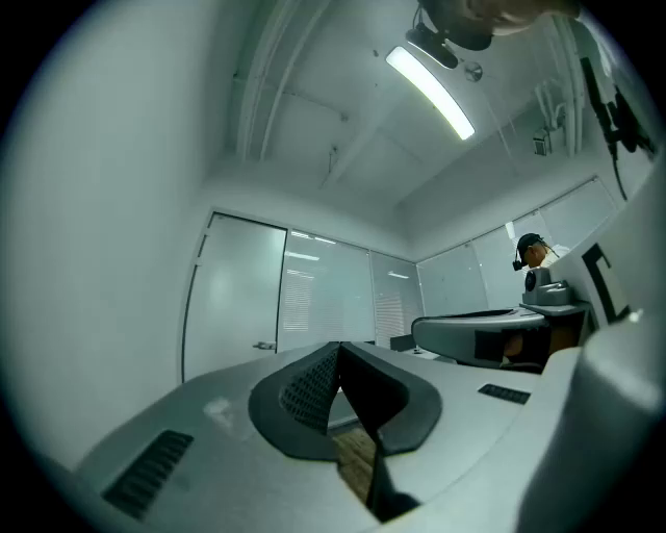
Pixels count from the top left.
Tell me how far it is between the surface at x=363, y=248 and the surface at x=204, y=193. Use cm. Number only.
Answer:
230.1
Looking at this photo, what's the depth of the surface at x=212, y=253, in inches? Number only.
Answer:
54.6
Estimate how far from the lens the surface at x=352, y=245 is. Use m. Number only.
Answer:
2.325
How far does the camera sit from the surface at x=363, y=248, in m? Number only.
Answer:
2.430
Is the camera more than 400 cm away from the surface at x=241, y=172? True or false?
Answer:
False
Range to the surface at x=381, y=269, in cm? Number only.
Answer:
249.0
